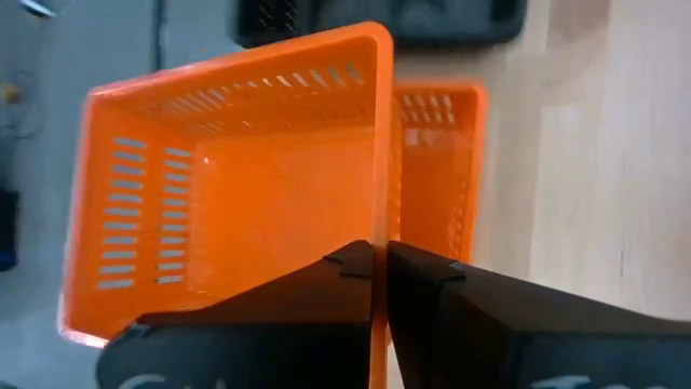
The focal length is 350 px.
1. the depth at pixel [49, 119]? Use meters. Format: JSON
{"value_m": 1.80}
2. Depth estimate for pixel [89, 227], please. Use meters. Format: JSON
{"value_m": 0.17}
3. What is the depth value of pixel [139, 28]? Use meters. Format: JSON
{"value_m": 1.56}
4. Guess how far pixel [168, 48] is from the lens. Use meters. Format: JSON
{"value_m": 1.48}
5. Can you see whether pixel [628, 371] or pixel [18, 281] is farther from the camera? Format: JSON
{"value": "pixel [18, 281]"}
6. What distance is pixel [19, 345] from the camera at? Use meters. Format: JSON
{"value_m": 1.86}
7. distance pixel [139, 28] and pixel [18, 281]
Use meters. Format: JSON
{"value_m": 1.52}
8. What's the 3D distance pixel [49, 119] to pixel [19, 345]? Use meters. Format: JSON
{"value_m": 1.22}
